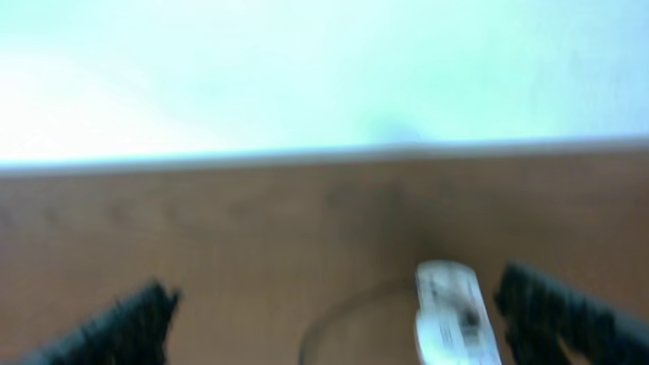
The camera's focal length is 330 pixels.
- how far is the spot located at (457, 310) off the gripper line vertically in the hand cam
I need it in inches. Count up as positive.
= -7.6
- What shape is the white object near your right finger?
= It is an elongated, roughly rectangular shape with rounded corners.
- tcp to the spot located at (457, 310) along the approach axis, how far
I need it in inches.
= 7.2
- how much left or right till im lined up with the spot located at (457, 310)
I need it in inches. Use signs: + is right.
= +5.6
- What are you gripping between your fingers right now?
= Nothing, as far as can be seen.
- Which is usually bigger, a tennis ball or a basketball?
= A basketball.
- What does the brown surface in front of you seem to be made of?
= It looks like it is made of wood.
